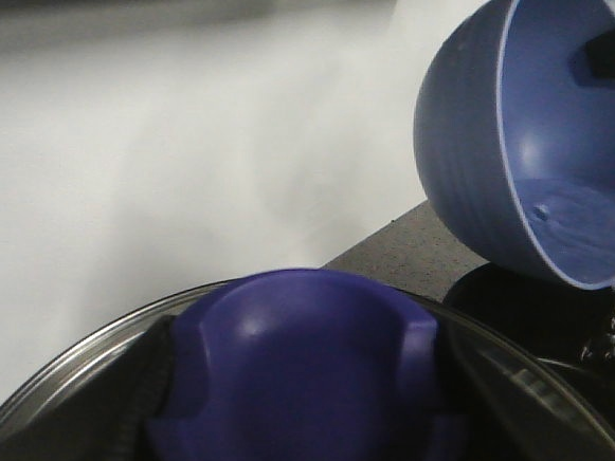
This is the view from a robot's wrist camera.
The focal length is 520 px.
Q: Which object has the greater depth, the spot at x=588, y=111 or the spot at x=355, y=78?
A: The spot at x=355, y=78
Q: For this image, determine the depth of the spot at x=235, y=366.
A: 96 mm
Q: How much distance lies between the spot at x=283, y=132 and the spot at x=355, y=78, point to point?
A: 91 mm
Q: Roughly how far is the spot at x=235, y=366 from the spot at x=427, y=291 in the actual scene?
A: 437 mm
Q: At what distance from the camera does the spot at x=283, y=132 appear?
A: 414 mm
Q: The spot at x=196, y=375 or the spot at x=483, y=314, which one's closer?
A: The spot at x=196, y=375
